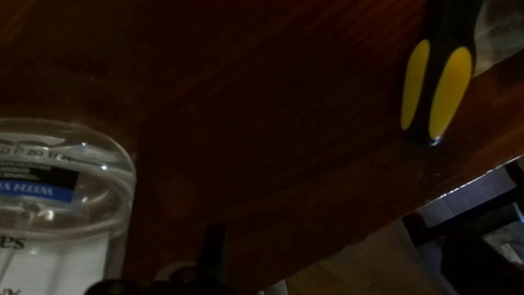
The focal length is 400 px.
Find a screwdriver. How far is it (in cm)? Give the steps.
Location: (441, 61)
Endpoints: (408, 63), (472, 74)
Size in the image = √((472 - 408)² + (74 - 63)²) = 65 px
Actual size ≈ 2.9 cm
Distance = focal length · actual size / size in the image = 400 · 2.9 / 65 = 17.8 cm
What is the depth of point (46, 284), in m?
0.141
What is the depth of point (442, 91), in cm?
19.1
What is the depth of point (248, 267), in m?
0.314
